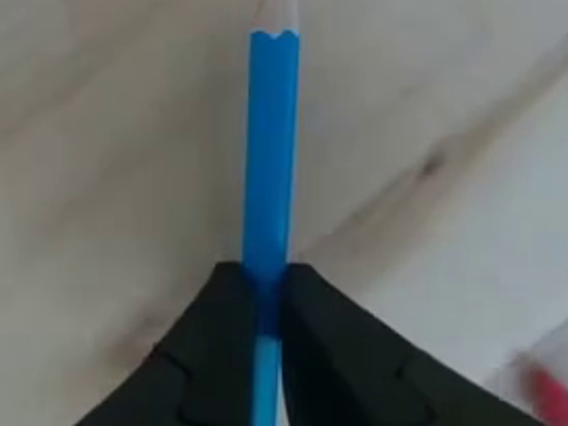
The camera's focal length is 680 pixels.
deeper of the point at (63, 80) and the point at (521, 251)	the point at (521, 251)
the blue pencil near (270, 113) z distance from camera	3.8 inches
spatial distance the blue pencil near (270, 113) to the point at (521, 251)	2.3 inches
